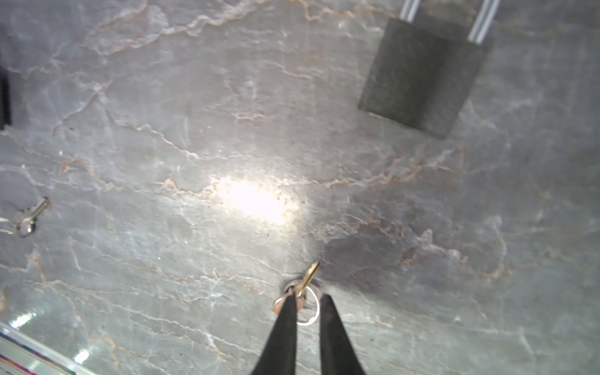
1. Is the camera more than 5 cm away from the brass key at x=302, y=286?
yes
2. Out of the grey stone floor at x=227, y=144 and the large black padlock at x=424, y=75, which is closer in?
the large black padlock
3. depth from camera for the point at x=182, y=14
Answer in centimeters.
approx. 9 cm
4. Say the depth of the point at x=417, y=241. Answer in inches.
approx. 4 in
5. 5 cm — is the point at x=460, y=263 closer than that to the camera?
no
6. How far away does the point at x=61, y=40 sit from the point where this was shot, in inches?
approx. 4 in
